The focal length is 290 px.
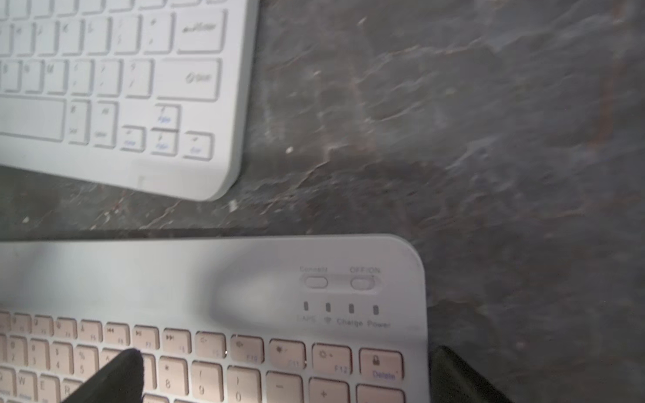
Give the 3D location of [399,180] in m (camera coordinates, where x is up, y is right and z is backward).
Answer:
(0.007, 0.026, -0.107)

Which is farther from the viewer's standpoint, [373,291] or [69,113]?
[69,113]

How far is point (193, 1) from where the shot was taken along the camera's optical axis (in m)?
0.113

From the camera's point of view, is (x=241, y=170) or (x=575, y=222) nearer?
(x=575, y=222)

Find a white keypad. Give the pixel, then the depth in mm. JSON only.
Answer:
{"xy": [55, 66], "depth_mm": 131}

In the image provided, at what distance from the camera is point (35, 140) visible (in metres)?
0.135

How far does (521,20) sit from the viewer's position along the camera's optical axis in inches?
3.94

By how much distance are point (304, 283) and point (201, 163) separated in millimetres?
59

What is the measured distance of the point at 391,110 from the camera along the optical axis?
0.353 feet

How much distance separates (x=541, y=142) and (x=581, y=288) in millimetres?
42

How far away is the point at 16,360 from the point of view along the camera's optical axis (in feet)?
0.468

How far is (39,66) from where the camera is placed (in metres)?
0.133

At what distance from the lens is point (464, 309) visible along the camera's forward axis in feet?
0.340

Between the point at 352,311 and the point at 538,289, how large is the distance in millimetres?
57

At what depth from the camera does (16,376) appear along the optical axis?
14.3cm

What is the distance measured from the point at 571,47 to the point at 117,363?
160 mm

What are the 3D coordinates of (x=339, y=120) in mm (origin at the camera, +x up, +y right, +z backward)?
(28, 6, -111)
